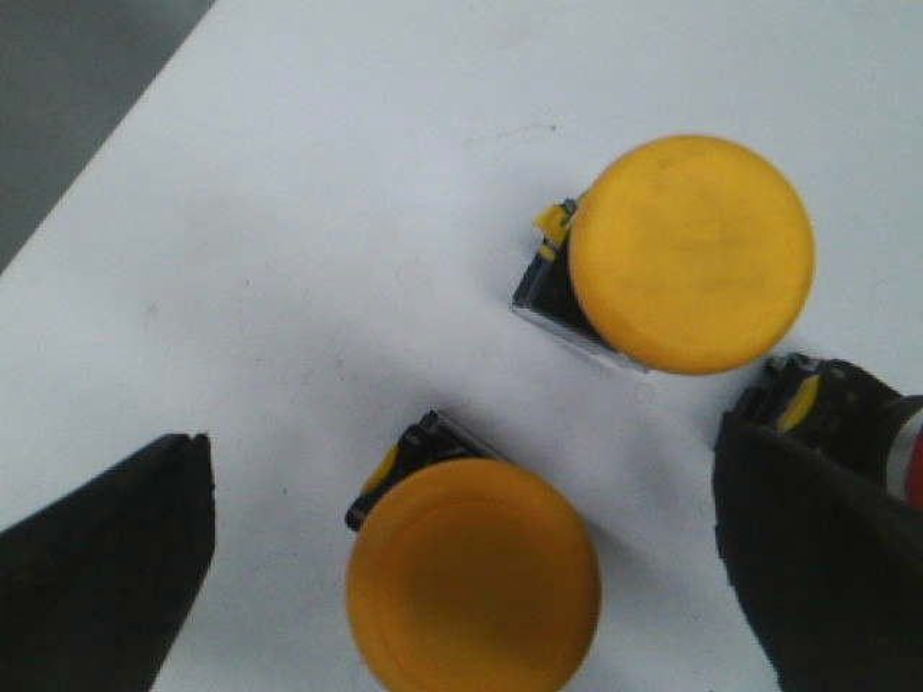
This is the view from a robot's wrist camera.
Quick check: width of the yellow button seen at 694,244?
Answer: 3.8 cm
